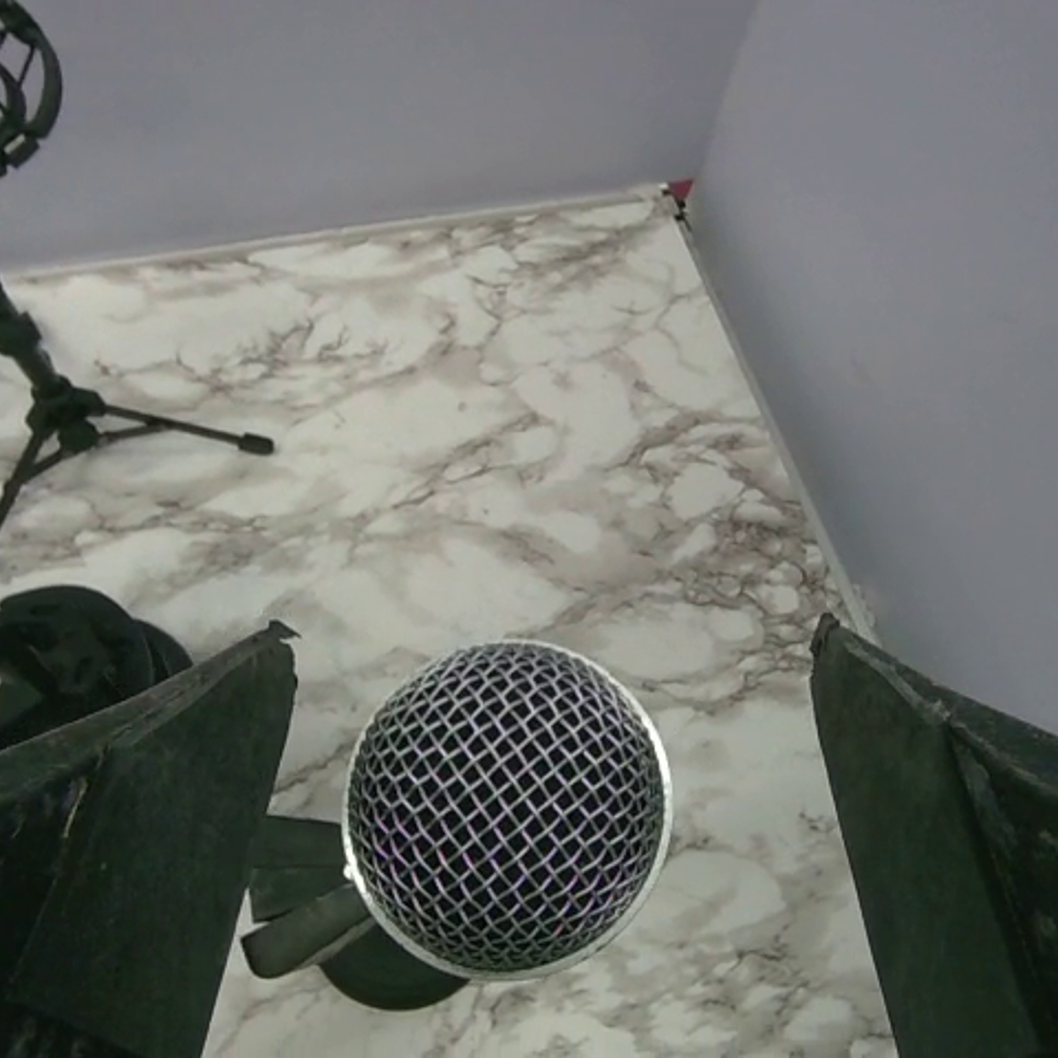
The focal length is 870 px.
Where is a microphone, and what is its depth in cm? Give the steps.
Pixel: (508, 783)
Opposite edges: (346, 773), (619, 930)
Span in pixels = √((619 − 346)² + (930 − 773)²) = 315 px
True span ≈ 4.8 cm
Depth = focal length × true span ÷ span in pixels = 870 × 4.8 ÷ 315 = 13.3 cm
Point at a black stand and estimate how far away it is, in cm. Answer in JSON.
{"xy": [62, 413], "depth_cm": 50.7}
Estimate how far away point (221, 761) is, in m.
0.120
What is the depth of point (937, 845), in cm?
9.7
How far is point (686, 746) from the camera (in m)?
0.555
